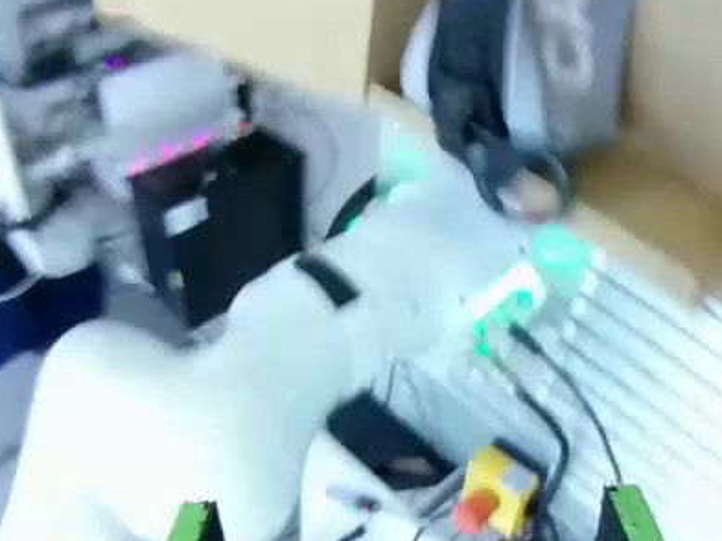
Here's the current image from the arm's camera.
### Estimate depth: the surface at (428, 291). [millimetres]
The surface at (428, 291) has a depth from the camera of 513 millimetres.

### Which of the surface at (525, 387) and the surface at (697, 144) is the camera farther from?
Of the surface at (525, 387) and the surface at (697, 144), the camera is farther from the surface at (525, 387).

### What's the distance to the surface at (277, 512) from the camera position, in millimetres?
The depth at the surface at (277, 512) is 387 millimetres.

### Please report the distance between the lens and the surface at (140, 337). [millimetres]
The surface at (140, 337) has a depth from the camera of 466 millimetres.

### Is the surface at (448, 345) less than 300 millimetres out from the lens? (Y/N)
N

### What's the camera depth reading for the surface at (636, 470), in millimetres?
The surface at (636, 470) lies at roughly 581 millimetres from the camera.

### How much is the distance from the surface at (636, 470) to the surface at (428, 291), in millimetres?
The straight-line distance between the surface at (636, 470) and the surface at (428, 291) is 280 millimetres.

